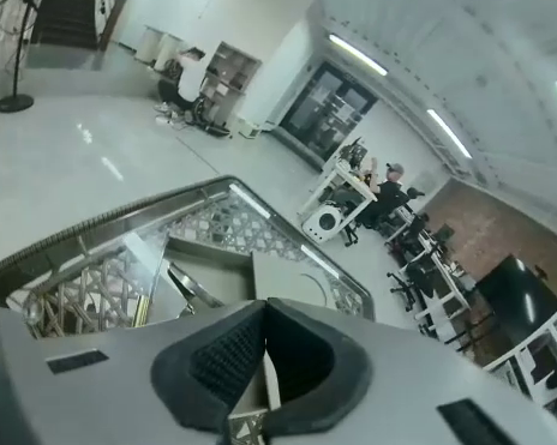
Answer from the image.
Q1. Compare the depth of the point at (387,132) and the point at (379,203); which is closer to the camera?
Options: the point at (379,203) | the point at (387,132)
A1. the point at (379,203)

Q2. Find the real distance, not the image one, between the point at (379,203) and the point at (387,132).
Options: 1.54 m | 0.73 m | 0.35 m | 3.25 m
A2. 3.25 m

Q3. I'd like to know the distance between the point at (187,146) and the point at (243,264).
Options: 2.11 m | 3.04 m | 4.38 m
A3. 2.11 m

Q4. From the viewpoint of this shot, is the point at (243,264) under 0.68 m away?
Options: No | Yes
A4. Yes

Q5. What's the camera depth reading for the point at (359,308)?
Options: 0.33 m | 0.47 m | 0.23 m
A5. 0.47 m

